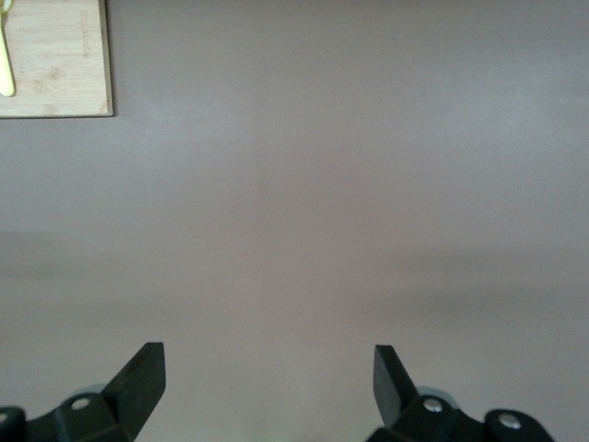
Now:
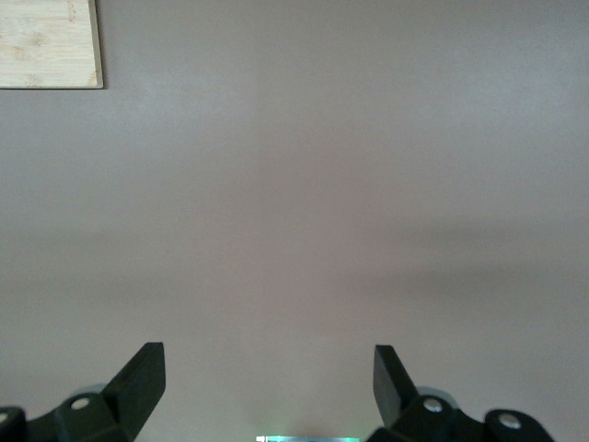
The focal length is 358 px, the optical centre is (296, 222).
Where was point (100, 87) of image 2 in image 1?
[110, 114]
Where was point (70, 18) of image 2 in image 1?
[85, 54]
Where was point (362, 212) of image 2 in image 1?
[355, 227]
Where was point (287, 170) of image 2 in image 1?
[284, 188]
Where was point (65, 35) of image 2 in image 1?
[80, 69]
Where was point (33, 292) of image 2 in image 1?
[42, 308]
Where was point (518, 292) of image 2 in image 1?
[510, 302]
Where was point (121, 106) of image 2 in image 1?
[129, 131]
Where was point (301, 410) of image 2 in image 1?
[301, 424]
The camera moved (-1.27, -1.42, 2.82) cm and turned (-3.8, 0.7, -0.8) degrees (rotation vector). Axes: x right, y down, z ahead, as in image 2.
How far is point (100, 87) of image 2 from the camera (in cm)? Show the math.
In image 1: (110, 114)
Lens distortion: small
Corrected for the turn = (110, 114) rotated by (3.8, -0.7, 0.8) degrees = (102, 84)
Parallax in y = 84 − 87 = -3 px, too small to triangulate
Estimated depth ≈ 52.9 cm
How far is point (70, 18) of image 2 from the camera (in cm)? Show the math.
In image 1: (85, 54)
Lens distortion: small
Corrected for the turn = (85, 54) rotated by (3.8, -0.7, 0.8) degrees = (74, 20)
Parallax in x = 74 − 70 = 4 px, too small to triangulate
Estimated depth ≈ 51.0 cm
